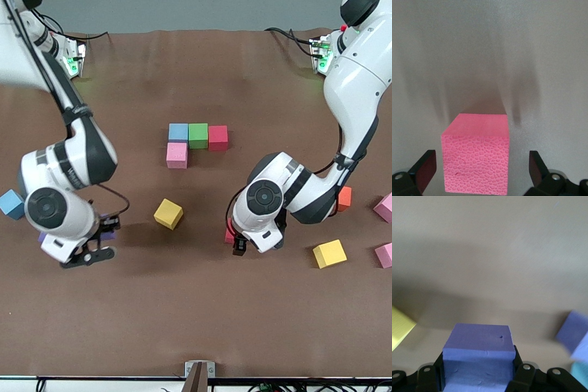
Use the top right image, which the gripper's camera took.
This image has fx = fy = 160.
The distance separating the red-pink block at (475, 161) from the fingertips is 0.025m.
